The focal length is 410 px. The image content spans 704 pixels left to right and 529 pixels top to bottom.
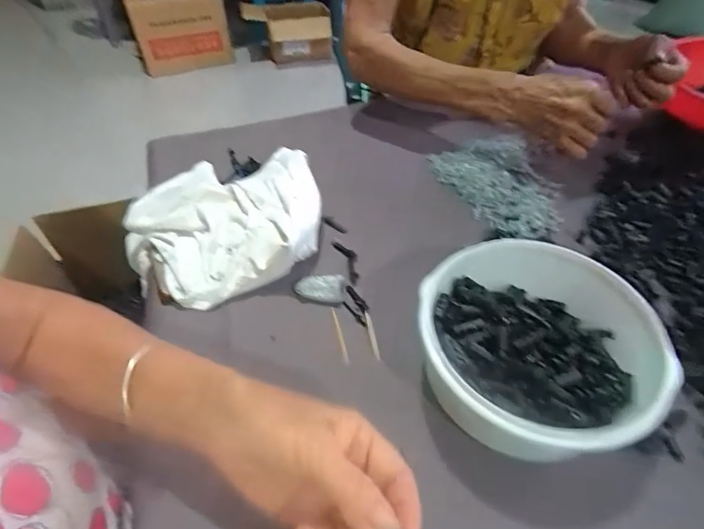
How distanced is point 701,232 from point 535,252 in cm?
20.1

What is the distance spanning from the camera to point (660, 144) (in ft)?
1.817

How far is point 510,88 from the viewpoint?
0.462 meters

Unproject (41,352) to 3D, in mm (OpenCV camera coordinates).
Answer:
(-209, 59, 276)

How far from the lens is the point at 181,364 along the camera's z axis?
26.4 centimetres

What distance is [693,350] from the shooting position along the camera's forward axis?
341 mm

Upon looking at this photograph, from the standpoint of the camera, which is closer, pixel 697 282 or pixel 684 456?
pixel 684 456

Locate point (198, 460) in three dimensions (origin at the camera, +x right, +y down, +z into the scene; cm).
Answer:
(-10.7, 13.7, 28.7)

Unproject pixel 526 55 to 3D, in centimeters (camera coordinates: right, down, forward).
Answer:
(27.9, -33.5, 65.7)

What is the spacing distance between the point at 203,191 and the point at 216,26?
1726 mm

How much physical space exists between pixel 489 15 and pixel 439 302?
1.544ft

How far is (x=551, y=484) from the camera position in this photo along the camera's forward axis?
28.4 centimetres

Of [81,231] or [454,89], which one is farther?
[81,231]

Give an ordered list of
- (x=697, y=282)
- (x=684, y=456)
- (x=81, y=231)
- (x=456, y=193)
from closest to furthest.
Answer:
(x=684, y=456)
(x=697, y=282)
(x=456, y=193)
(x=81, y=231)

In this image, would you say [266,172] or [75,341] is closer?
[75,341]

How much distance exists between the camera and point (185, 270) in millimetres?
404

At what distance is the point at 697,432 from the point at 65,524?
1.393 feet

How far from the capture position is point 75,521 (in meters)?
0.239

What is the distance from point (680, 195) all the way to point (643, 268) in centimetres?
10.5

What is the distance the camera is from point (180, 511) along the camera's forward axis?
277 millimetres

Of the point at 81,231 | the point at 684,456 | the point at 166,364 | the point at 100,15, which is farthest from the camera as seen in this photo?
the point at 100,15

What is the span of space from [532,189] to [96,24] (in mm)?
2696

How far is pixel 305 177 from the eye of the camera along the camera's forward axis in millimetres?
465
